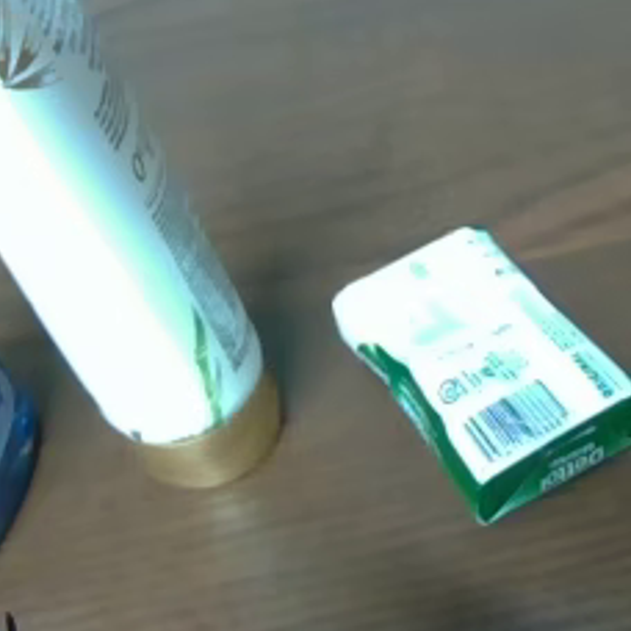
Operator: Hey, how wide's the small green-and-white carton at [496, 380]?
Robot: Roughly 5.2 cm
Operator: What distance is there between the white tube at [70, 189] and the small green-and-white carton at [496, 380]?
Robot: Roughly 11.5 cm
